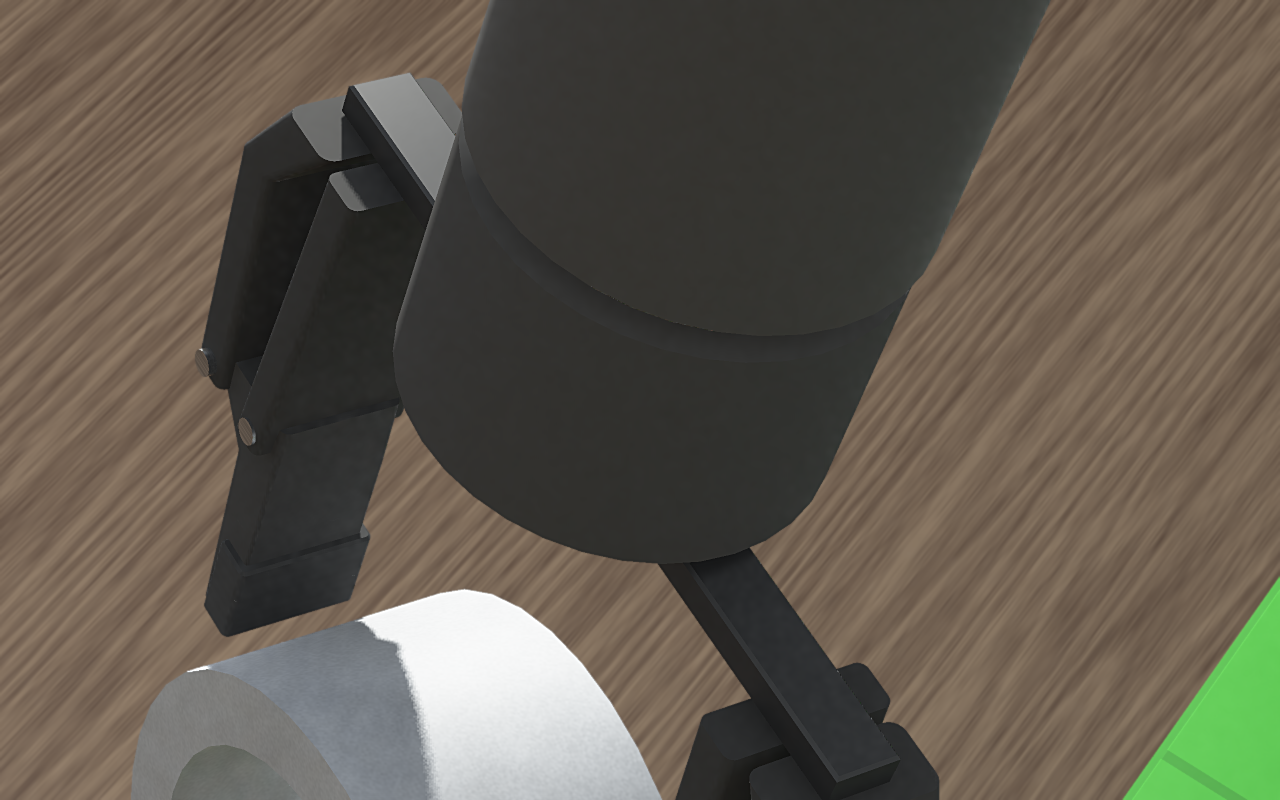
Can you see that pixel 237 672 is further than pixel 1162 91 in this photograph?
No

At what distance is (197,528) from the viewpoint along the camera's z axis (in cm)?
166.2

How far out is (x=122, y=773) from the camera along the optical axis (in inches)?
62.30

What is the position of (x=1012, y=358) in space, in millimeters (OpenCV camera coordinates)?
(176, -20, 1786)

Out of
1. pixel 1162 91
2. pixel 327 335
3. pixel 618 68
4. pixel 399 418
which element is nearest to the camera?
pixel 618 68

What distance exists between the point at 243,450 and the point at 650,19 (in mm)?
181

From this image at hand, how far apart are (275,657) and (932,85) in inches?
7.72

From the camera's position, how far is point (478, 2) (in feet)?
6.152

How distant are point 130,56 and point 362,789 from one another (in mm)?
1292

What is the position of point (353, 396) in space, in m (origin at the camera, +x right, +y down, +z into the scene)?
(-0.045, -0.001, 0.588)

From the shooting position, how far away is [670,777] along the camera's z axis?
1619mm

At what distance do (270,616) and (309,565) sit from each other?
0.040 ft

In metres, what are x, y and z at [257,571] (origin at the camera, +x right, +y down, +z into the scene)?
(-0.061, 0.028, 0.607)

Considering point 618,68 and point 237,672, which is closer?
point 618,68

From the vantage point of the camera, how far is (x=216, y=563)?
0.612 metres

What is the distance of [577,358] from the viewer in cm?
47.4

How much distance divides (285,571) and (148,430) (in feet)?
3.582

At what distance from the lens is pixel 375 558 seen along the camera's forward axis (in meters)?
1.666

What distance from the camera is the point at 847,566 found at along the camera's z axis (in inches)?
66.92

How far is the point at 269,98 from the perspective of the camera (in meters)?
1.818

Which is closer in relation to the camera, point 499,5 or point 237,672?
point 499,5

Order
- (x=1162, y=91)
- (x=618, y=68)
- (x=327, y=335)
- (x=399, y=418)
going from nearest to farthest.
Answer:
(x=618, y=68) → (x=327, y=335) → (x=399, y=418) → (x=1162, y=91)

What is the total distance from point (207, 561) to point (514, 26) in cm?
121.2
